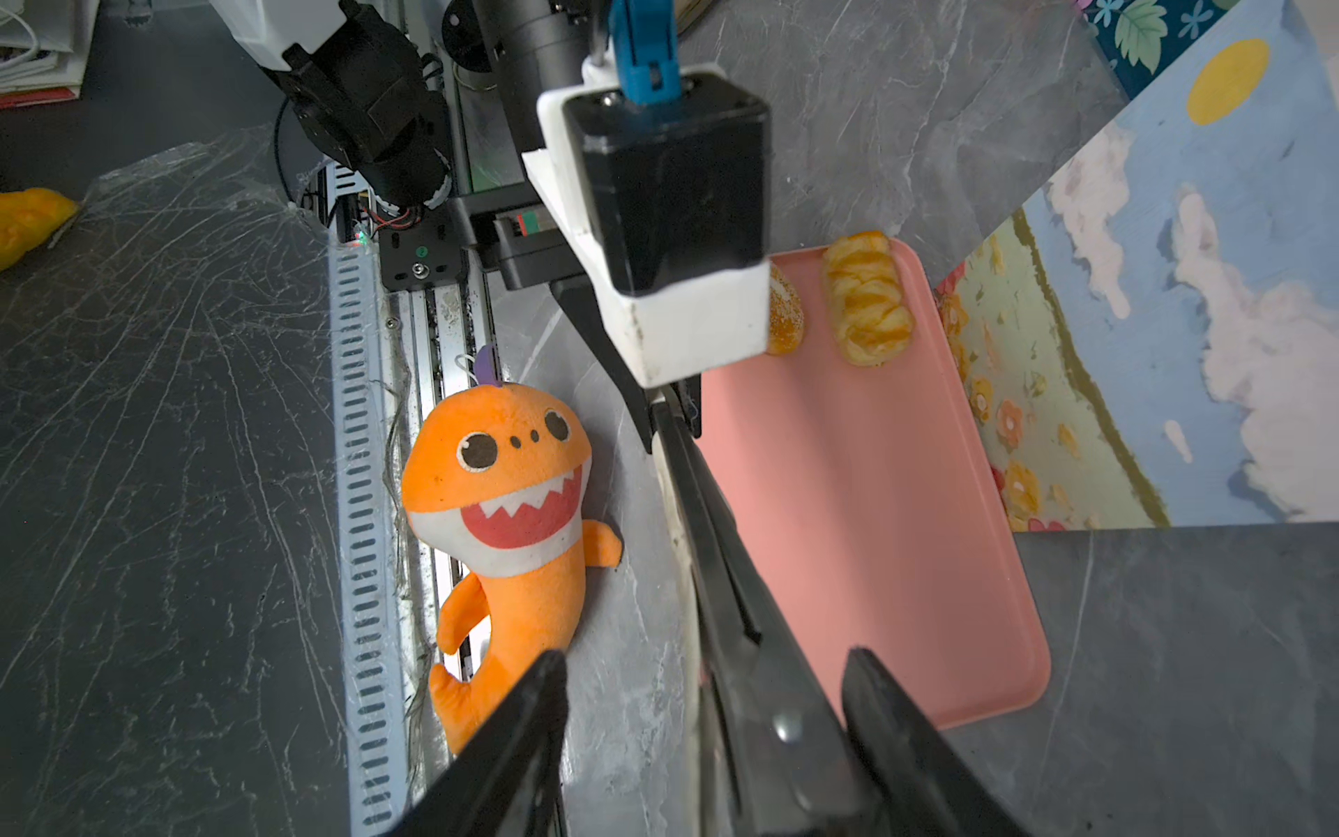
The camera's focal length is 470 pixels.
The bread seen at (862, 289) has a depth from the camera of 39.6 cm.
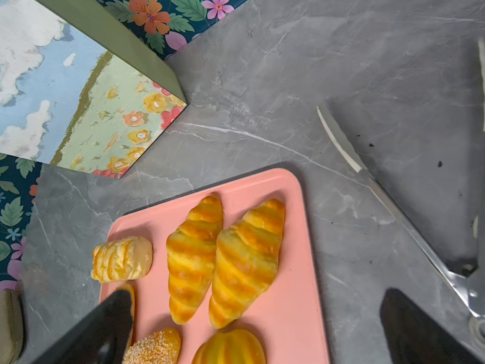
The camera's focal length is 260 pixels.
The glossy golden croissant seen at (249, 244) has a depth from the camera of 28.2 cm.
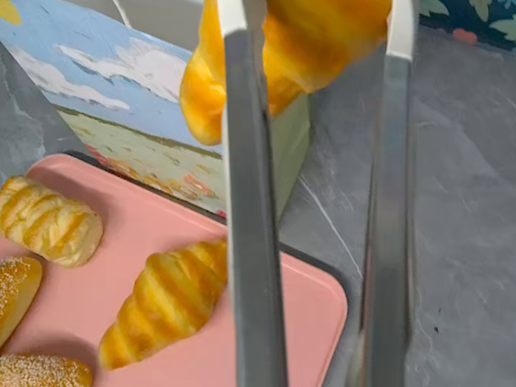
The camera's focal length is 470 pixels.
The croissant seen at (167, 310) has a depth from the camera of 42.7 cm.
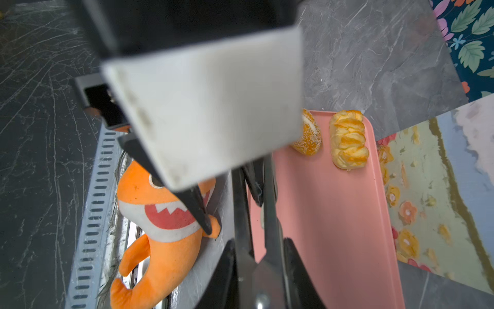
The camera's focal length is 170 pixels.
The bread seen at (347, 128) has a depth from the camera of 33.1 cm.
